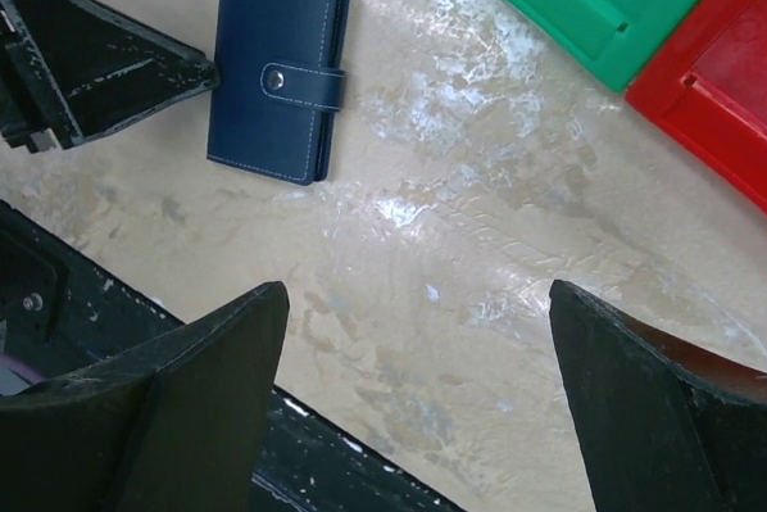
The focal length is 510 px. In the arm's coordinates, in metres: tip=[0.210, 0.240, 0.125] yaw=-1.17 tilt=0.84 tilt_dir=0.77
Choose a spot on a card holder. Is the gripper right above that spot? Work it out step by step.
Card holder: pixel (280, 26)
Spot straight below the gripper: (502, 244)
Error right in the picture ≈ -0.112 m
Error up in the picture ≈ 0.112 m
Picture right, in the arm's axes = (cos(yaw), sin(yaw)) = (cos(-1.17), sin(-1.17)) = (0.390, -0.921)
Picture up, in the arm's axes = (-sin(yaw), cos(yaw)) = (0.921, 0.390)
Move = error right × picture right + error up × picture up = -0.112 × (0.390, -0.921) + 0.112 × (0.921, 0.390) = (0.059, 0.147) m
Goal = tip + move = (0.210, 0.240) + (0.059, 0.147) = (0.269, 0.387) m
Length of the move = √(0.059² + 0.147²) = 0.158 m
Lined up (within 0.02 m)? 0.158 ≥ 0.02, so no
